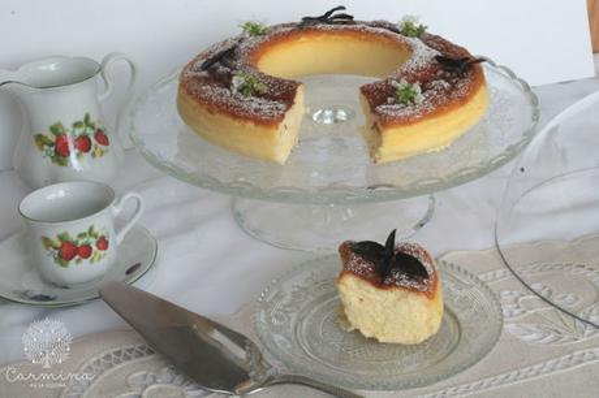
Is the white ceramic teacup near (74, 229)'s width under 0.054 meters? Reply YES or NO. NO.
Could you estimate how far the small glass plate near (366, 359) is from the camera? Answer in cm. The small glass plate near (366, 359) sits about 92.1 centimeters away.
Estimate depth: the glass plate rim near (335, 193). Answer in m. I'd estimate 0.972 meters.
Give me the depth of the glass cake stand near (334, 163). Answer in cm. About 103.6 centimeters from the camera.
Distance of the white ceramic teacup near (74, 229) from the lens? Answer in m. Around 0.981 meters.
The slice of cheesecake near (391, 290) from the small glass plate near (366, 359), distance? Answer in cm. Somewhere around 4.9 centimeters.
